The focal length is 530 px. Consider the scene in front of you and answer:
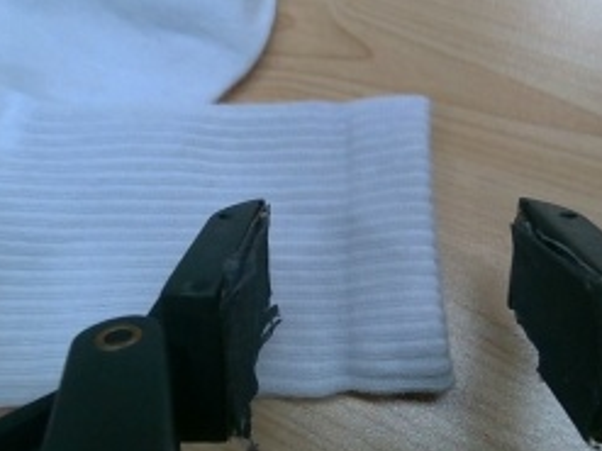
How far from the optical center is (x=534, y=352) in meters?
0.11

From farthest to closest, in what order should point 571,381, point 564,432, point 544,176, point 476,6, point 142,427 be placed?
point 476,6 > point 544,176 > point 564,432 > point 571,381 > point 142,427

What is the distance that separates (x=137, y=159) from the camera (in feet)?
0.46

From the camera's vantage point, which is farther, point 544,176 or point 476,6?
point 476,6

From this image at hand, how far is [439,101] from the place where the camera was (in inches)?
5.40

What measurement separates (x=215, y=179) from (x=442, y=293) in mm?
62

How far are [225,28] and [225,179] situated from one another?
50mm

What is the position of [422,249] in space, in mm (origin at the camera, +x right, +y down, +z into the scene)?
(28, 6, 119)

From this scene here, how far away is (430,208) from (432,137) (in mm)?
21

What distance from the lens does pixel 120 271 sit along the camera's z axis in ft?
0.42

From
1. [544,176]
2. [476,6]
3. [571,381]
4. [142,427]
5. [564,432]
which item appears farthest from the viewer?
[476,6]

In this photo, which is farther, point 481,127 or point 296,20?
point 296,20

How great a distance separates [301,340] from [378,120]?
5.8cm

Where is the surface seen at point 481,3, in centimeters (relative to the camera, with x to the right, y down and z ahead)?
(5.3, -6.5, 15.0)

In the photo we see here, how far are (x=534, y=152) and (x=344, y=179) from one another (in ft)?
0.16

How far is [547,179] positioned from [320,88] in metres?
0.06

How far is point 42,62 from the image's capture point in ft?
0.51

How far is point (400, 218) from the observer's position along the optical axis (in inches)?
4.86

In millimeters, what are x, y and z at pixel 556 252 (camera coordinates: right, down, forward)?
(39, 4, 78)

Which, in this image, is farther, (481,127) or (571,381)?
(481,127)

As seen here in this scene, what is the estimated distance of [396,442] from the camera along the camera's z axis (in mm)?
105

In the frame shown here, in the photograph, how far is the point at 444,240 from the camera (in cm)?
12.2

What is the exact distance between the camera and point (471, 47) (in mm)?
143
